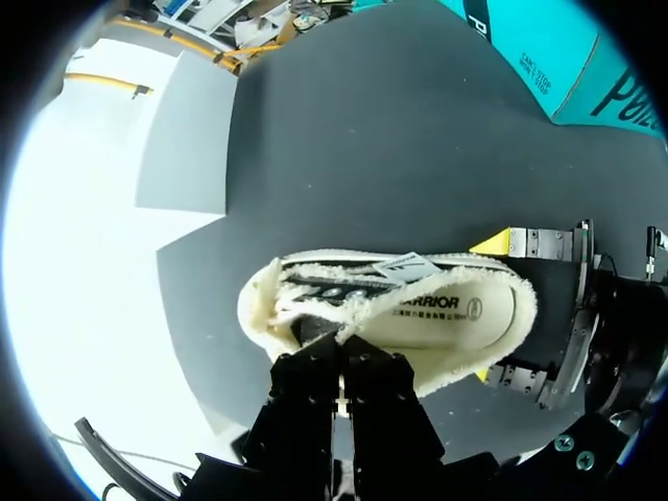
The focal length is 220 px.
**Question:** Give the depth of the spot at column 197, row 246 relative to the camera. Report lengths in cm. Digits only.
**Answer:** 32.2

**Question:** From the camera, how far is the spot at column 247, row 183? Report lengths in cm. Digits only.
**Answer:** 26.5

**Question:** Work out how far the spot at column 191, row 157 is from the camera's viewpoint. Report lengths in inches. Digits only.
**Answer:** 8.9

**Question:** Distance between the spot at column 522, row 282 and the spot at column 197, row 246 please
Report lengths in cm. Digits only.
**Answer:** 42.4

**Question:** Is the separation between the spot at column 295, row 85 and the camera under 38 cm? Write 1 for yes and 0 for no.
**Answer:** 1

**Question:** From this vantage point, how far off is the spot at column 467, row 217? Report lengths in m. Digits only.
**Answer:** 0.162

